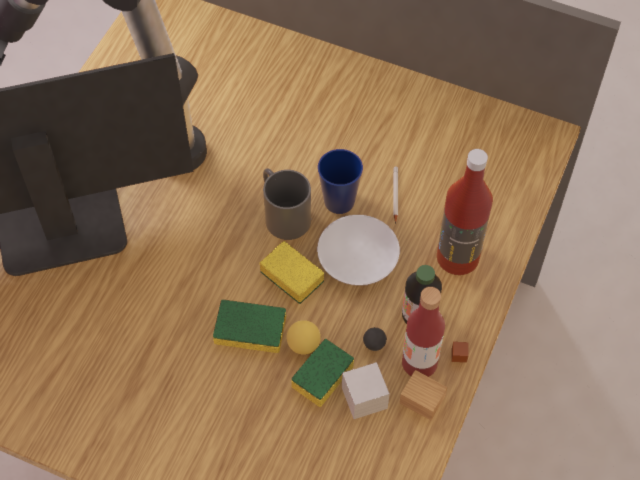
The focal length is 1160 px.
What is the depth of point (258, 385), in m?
1.92
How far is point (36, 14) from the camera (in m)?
1.97
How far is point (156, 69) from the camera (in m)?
1.80
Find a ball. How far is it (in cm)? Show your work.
Pixel: (303, 337)
Edge pixels: (304, 320), (304, 353)
Span in the image = 353 - 320 = 33 px
Real span ≈ 5.4 cm
Distance from the camera = focal length · real span / span in the image = 1160 · 5.4 / 33 = 189.8 cm
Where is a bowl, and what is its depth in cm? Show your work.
Pixel: (358, 249)
Edge pixels: (318, 250), (398, 250)
Span in the image = 398 - 318 = 80 px
Real span ≈ 14.0 cm
Distance from the camera = focal length · real span / span in the image = 1160 · 14.0 / 80 = 203.0 cm
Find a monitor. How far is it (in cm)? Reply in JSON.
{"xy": [84, 158], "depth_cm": 193.5}
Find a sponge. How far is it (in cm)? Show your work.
Pixel: (249, 326)
Edge pixels: (216, 321), (283, 330)
Span in the image = √((283 - 216)² + (330 - 321)²) = 68 px
Real span ≈ 11.5 cm
Distance from the camera = focal length · real span / span in the image = 1160 · 11.5 / 68 = 196.2 cm
